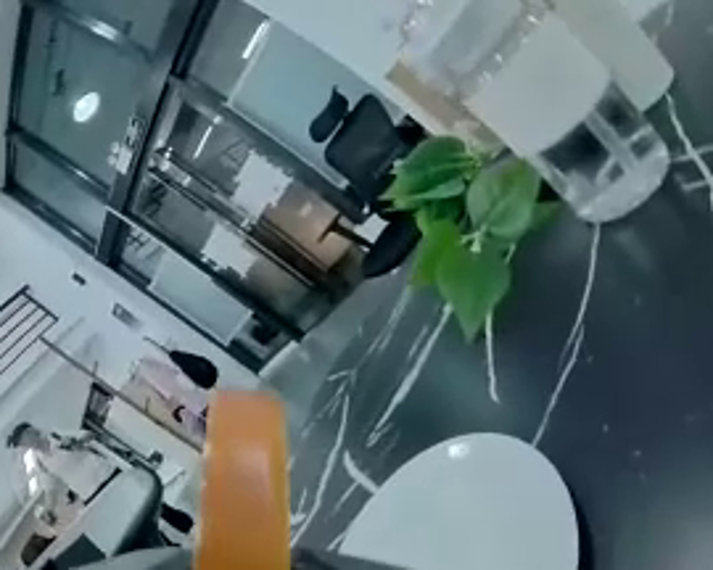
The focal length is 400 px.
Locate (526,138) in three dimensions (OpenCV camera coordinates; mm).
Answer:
(108, -92, 254)

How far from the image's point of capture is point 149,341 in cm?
436.4

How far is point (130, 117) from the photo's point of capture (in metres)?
3.41

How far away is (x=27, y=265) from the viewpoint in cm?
405.7

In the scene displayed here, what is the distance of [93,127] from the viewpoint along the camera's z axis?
352.4 cm

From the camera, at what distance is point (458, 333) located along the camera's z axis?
0.34 meters

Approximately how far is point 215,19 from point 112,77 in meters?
1.23

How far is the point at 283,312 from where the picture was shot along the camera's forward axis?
4.32 metres

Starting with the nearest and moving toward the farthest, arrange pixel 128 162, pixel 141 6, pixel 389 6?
pixel 389 6 < pixel 141 6 < pixel 128 162

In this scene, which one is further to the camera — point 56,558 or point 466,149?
point 466,149

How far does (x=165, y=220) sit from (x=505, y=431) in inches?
170.55

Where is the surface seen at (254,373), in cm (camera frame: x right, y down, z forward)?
(-125.2, 110.8, 482.8)

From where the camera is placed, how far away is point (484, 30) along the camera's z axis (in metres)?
0.22

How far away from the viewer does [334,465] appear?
34.6cm

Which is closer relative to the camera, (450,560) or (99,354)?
(450,560)

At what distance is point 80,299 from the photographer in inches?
165.05

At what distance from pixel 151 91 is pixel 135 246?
5.949 feet

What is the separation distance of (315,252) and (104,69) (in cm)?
273.6

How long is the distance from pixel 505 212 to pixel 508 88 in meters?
0.11

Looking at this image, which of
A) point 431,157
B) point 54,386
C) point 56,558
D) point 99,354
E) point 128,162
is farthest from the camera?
point 99,354

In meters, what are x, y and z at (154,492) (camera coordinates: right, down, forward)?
(-0.109, 0.116, 0.183)

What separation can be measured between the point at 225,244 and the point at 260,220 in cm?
48.9

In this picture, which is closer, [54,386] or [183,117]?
[183,117]
